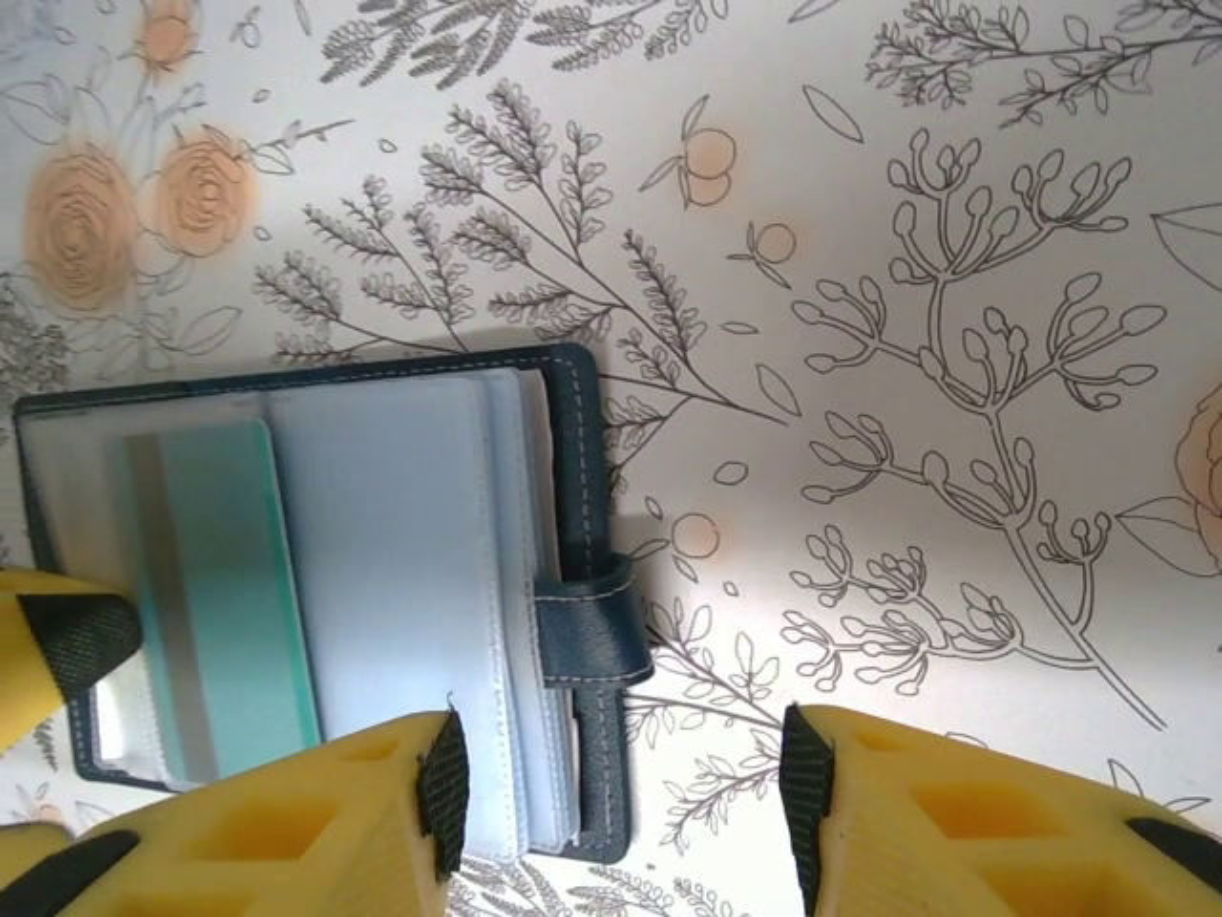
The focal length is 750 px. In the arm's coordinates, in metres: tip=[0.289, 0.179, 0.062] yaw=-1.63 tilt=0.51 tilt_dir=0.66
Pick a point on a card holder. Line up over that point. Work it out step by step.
Card holder: at (587, 606)
Going straight down, the gripper lands at: (716, 630)
Error right in the picture ≈ -0.021 m
Error up in the picture ≈ 0.006 m
Picture right, in the arm's axes = (cos(yaw), sin(yaw)) = (cos(-1.63), sin(-1.63)) = (-0.059, -0.998)
Picture up, in the arm's axes = (-sin(yaw), cos(yaw)) = (0.998, -0.059)
Move = error right * picture right + error up * picture up = -0.021 * (-0.059, -0.998) + 0.006 * (0.998, -0.059) = (0.007, 0.021) m
Target = tip + move = (0.289, 0.179) + (0.007, 0.021) = (0.296, 0.200) m
Length of the move = sqrt(0.007^2 + 0.021^2) = 0.022 m
Lined up already (within 0.02 m)? 0.022 >= 0.02, so no
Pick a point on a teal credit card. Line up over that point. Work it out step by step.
Teal credit card: at (197, 491)
Going straight down, the gripper lands at: (716, 630)
Error right in the picture ≈ -0.117 m
Error up in the picture ≈ 0.025 m
Picture right, in the arm's axes = (cos(yaw), sin(yaw)) = (cos(-1.63), sin(-1.63)) = (-0.059, -0.998)
Picture up, in the arm's axes = (-sin(yaw), cos(yaw)) = (0.998, -0.059)
Move = error right * picture right + error up * picture up = -0.117 * (-0.059, -0.998) + 0.025 * (0.998, -0.059) = (0.032, 0.115) m
Target = tip + move = (0.289, 0.179) + (0.032, 0.115) = (0.321, 0.294) m
Length of the move = sqrt(0.032^2 + 0.115^2) = 0.119 m
Lined up already (within 0.02 m)? 0.119 >= 0.02, so no
